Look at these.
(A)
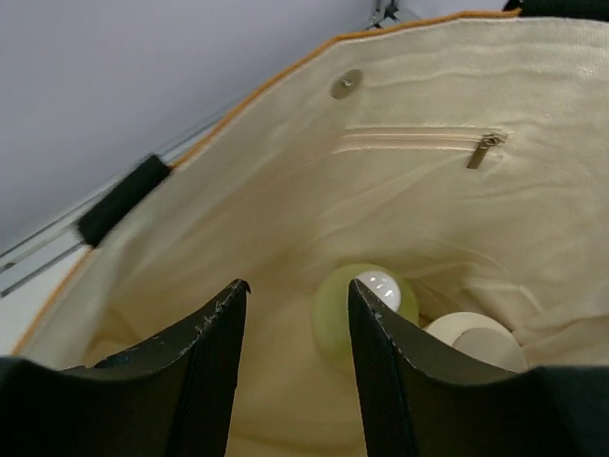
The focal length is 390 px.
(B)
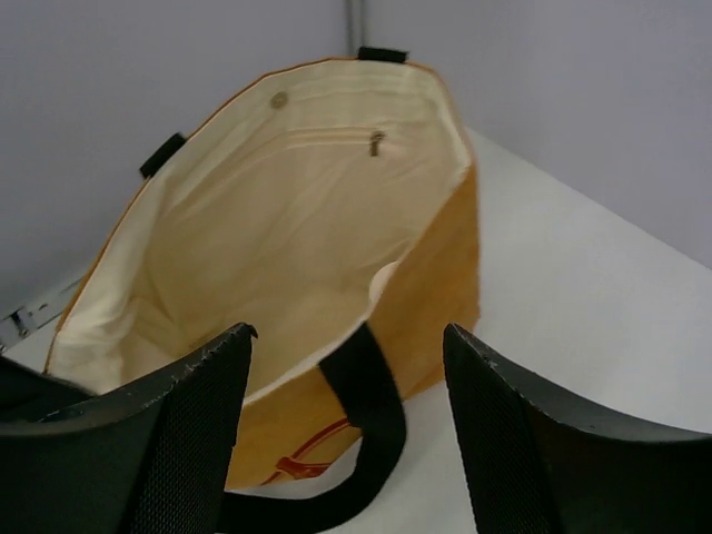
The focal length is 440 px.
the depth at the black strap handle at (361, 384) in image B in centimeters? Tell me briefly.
That's 22.7 centimeters.

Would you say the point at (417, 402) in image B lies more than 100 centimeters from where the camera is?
no

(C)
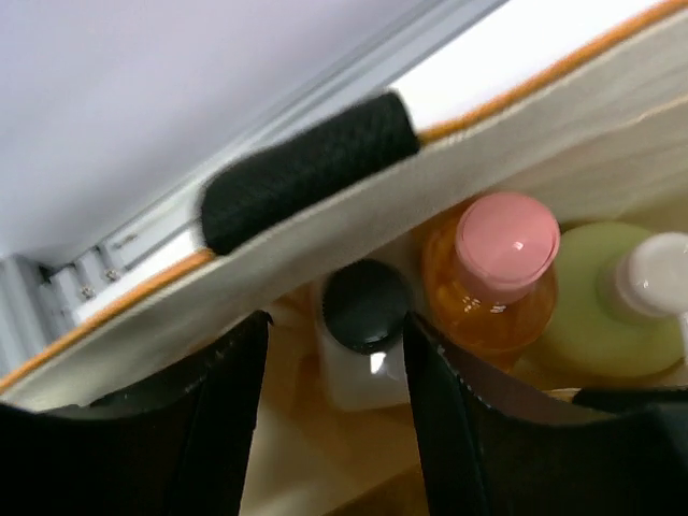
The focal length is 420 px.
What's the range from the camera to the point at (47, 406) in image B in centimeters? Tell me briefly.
Approximately 24.6 centimeters.

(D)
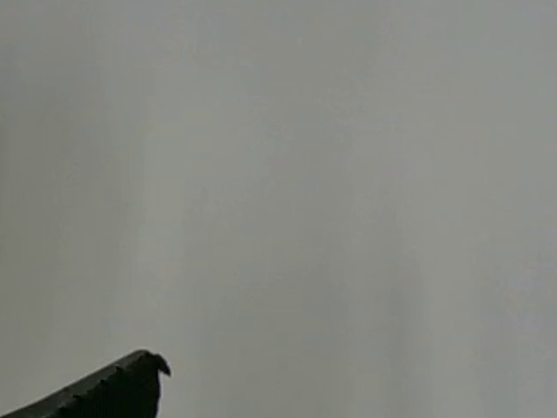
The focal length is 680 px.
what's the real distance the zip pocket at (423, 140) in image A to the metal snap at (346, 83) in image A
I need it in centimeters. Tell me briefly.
That's roughly 5.3 centimeters.

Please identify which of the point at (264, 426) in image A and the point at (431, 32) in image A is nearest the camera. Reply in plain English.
The point at (431, 32) in image A, by the look of it.

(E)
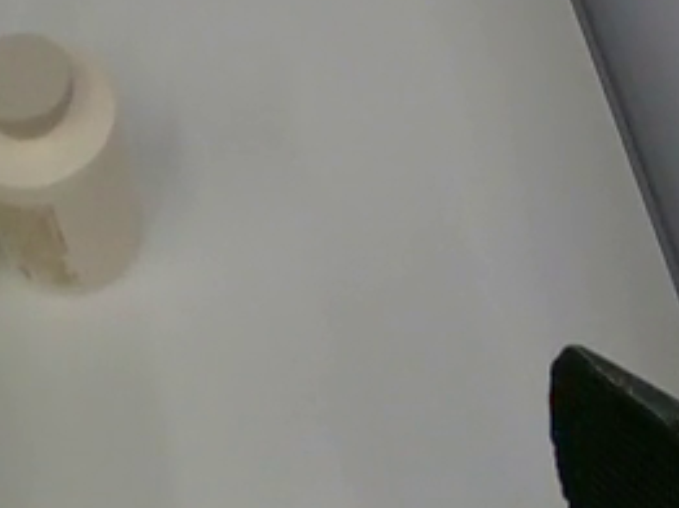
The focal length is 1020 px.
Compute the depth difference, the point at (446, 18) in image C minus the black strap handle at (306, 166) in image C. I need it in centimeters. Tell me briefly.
That's about 37.6 centimeters.

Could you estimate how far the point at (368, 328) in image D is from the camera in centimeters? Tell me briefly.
It's about 49.1 centimeters away.

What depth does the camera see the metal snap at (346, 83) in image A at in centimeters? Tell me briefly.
About 16.1 centimeters.

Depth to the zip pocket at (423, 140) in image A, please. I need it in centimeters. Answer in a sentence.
The camera is 19.1 centimeters from the zip pocket at (423, 140) in image A.

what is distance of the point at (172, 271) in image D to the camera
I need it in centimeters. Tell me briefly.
Roughly 55.7 centimeters.

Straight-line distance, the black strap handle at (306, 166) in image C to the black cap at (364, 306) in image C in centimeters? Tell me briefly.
approx 9.3 centimeters

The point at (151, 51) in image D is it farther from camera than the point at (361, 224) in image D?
yes

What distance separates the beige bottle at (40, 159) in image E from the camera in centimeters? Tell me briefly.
Roughly 38.2 centimeters from the viewpoint.

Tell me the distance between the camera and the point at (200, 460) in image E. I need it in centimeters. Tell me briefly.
Close to 47.8 centimeters.

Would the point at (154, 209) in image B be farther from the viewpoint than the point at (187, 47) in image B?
no

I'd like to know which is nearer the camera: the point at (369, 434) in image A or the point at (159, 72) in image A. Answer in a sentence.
The closer one is the point at (369, 434) in image A.

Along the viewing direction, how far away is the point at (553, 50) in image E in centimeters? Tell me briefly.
I'd estimate 58.8 centimeters.

